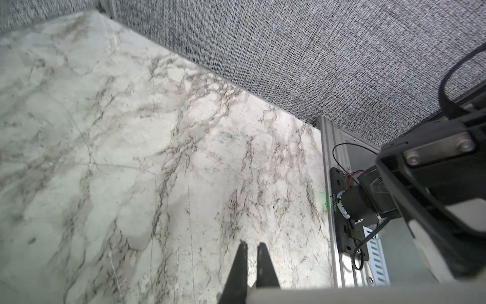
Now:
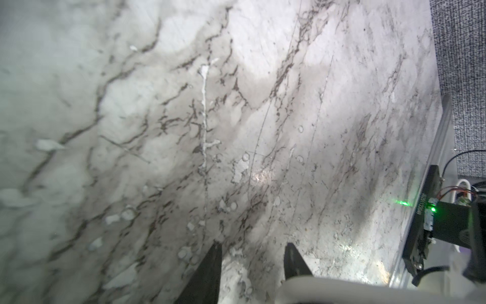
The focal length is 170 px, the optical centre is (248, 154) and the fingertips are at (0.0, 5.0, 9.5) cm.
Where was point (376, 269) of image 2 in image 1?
[306, 279]
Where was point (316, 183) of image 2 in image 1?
[206, 257]
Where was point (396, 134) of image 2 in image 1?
[271, 180]
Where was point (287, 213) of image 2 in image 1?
[187, 289]
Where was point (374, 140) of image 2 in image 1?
[249, 199]
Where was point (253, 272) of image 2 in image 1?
out of view
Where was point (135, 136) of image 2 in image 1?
out of view
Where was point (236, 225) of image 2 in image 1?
out of view
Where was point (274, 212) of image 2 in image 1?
[176, 293]
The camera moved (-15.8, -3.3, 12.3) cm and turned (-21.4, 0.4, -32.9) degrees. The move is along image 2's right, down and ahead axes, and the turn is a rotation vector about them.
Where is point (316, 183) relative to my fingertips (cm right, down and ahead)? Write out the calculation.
Match in image 1: (206, 257)
Lens distortion: small
With the camera's turn undone = (206, 257) rotated by (21.4, -0.4, 32.9) degrees = (182, 153)
Shift in x = 182 - 316 = -134 px
Pixels from centre = 182 - 248 = -66 px
Depth = (focal length × move right - pixels from centre × move ahead) / shift = (170 × (-15.8) - (-66) × 12.3) / (-134) = (-2686 - (-811.8)) / (-134) = -1874.2 / (-134) = 14.0 cm
Right of the camera ≈ 5.6 cm
Down from the camera ≈ 2.2 cm
From the fingertips = (right, down, depth) - fingertips = (5.6, 2.2, 14.0) - (0.0, 5.0, 9.5) = (5.6, -2.8, 4.5) cm
Between the fingers? no
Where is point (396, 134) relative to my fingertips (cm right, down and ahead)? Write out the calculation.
Match in image 1: (271, 180)
Lens distortion: small
With the camera's turn undone = (271, 180) rotated by (21.4, -0.4, 32.9) degrees = (270, 127)
Shift in x = 270 - 396 = -126 px
Pixels from centre = 270 - 248 = 22 px
Depth = (focal length × move right - pixels from centre × move ahead) / shift = (170 × (-15.8) - 22 × 12.3) / (-126) = (-2686 - 270.6) / (-126) = -2956.6 / (-126) = 23.5 cm
Right of the camera = (x - centre x) × depth / focal length = (396 - 248) × 23.5 / 170 = 20.5 cm
Down from the camera = (y - centre y) × depth / focal length = (134 - 154) × 23.5 / 170 = -2.8 cm
From the fingertips = (right, down, depth) - fingertips = (20.5, -2.8, 23.5) - (0.0, 5.0, 9.5) = (20.5, -7.8, 14.0) cm
Between the fingers? no
